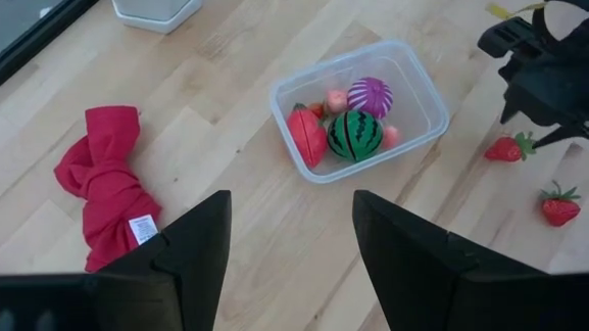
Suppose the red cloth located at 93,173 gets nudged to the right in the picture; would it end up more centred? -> Yes.
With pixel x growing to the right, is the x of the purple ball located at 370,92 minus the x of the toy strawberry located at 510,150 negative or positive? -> Negative.
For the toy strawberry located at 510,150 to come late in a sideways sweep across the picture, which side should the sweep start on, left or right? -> Left.
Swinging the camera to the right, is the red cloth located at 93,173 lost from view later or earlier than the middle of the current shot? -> Earlier.
